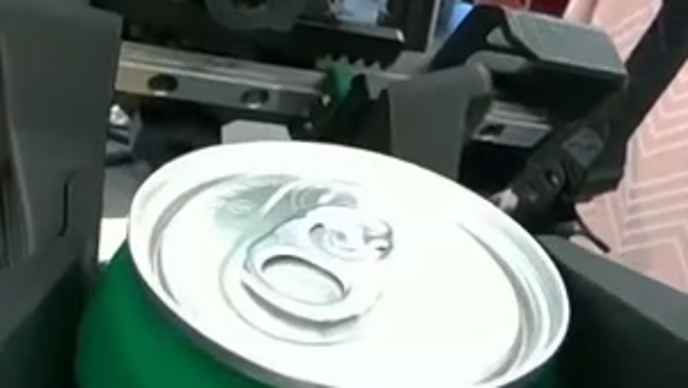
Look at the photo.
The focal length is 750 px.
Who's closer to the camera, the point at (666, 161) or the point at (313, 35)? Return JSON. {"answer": "point at (313, 35)"}
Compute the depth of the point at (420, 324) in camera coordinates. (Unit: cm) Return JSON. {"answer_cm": 10.0}
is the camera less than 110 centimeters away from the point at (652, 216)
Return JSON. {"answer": false}
